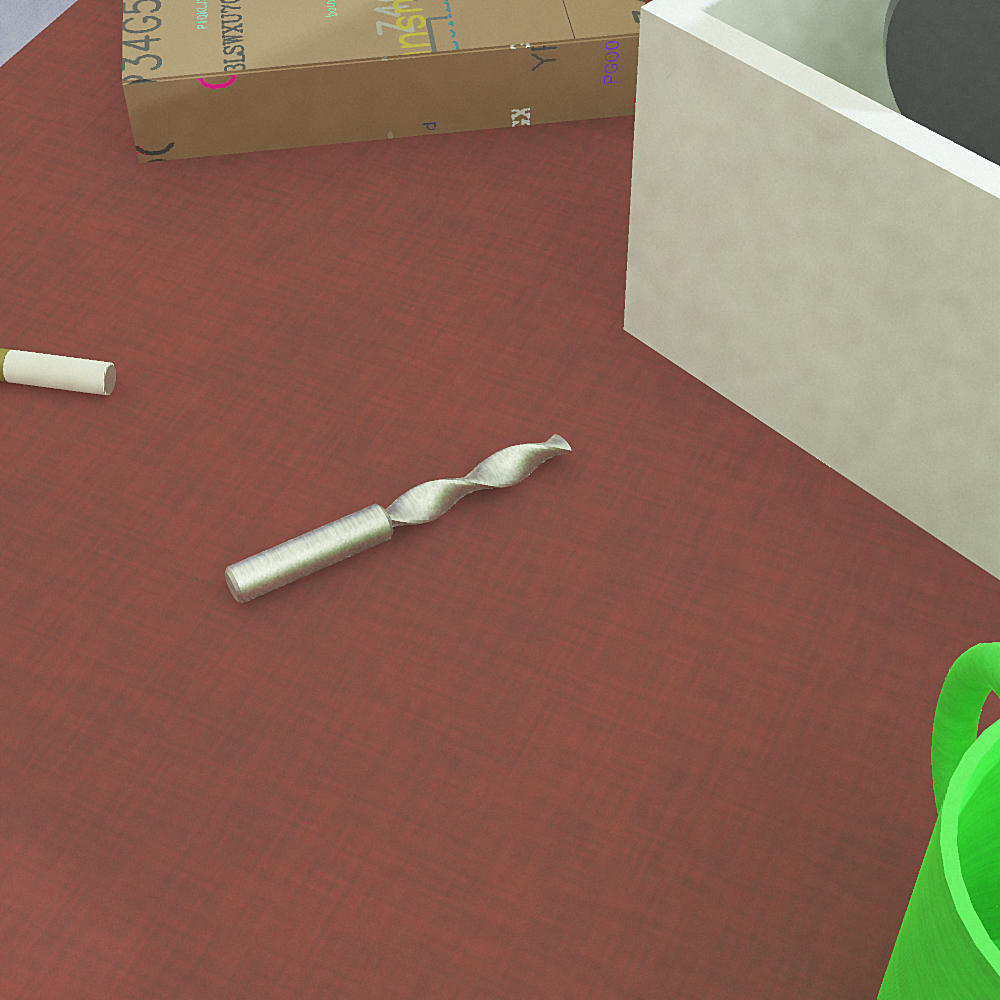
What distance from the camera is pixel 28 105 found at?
647 millimetres

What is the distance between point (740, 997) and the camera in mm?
400

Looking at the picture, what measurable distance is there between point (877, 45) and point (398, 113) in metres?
0.175

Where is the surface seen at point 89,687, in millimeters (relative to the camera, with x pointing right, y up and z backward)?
(-113, -51, -464)

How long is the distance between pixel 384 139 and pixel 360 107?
0.017m

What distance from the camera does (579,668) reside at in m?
0.465

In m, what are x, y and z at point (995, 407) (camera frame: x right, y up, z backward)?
(0.131, 0.025, -0.449)

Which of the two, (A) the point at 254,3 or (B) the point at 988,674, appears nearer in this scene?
(B) the point at 988,674

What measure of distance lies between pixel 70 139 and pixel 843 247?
0.314 meters

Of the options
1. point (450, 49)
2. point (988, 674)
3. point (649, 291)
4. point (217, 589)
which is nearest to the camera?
point (988, 674)

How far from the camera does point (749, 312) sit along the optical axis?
0.504 metres

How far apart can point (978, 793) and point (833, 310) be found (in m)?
0.177

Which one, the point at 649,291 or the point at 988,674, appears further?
the point at 649,291

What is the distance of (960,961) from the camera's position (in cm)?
30.5

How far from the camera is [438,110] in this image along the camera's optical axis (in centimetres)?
62.4

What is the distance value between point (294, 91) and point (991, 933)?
1.235ft

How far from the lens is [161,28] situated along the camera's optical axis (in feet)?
2.030

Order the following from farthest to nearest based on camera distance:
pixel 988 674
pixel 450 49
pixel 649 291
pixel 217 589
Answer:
pixel 450 49, pixel 649 291, pixel 217 589, pixel 988 674

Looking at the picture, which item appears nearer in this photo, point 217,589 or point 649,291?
point 217,589

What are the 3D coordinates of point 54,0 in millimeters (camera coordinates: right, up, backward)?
(-505, 566, -1915)

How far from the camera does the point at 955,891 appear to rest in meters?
0.304

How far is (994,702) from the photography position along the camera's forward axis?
1.496 ft

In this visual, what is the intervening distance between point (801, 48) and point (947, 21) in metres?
0.075
